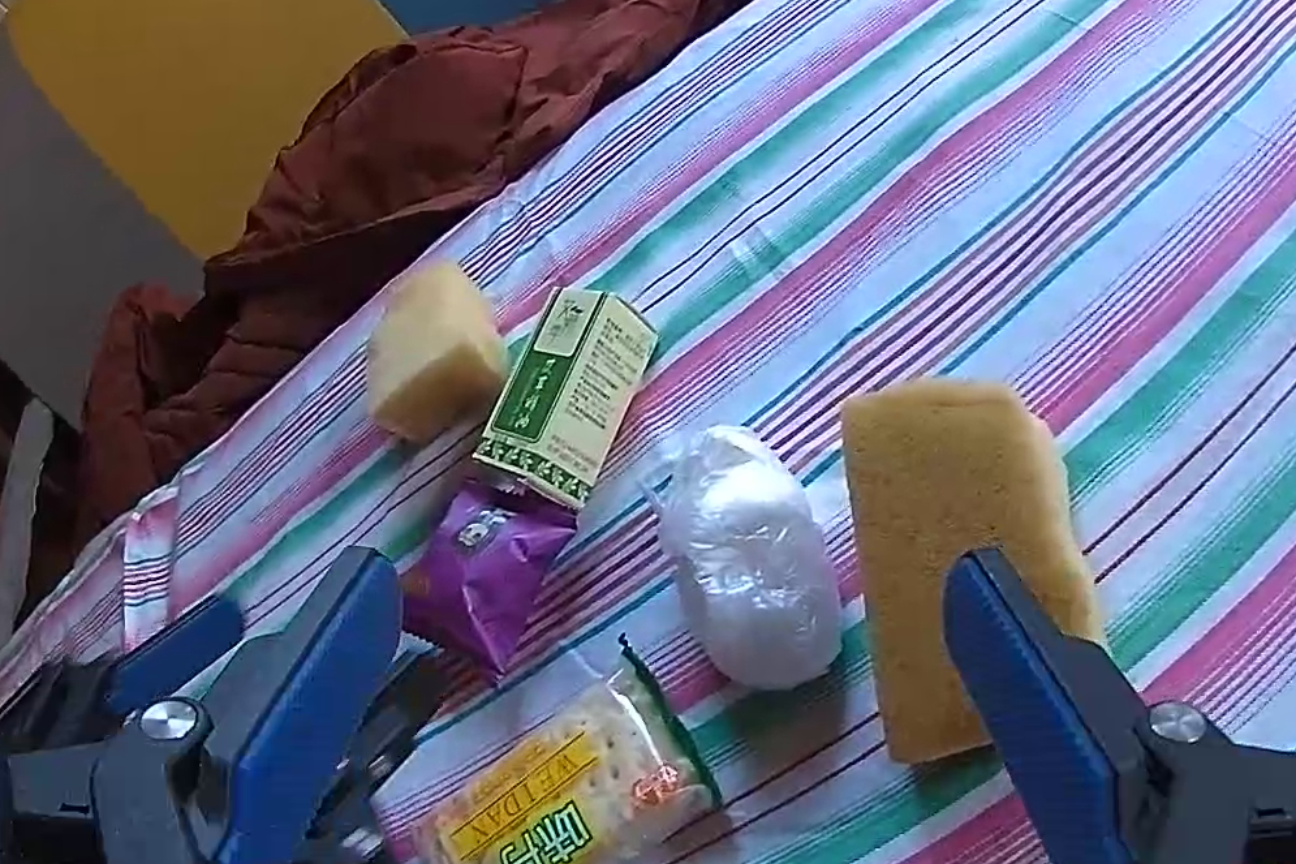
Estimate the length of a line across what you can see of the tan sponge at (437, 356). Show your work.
Physical span ≈ 6.9 cm
Endpoints: (398, 436), (474, 284)
Span in pixels = √((474 - 398)² + (436 - 284)²) = 170 px
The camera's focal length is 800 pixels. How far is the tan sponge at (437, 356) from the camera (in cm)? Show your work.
Distance from the camera = focal length · physical span / span in pixels = 800 · 6.9 / 170 = 32.5 cm
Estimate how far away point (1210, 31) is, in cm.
23.6
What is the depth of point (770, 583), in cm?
19.1
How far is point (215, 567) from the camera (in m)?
0.366
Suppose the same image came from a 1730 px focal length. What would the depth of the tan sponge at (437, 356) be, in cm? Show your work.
Distance from the camera = focal length · physical span / span in pixels = 1730 · 6.9 / 170 = 70.2 cm
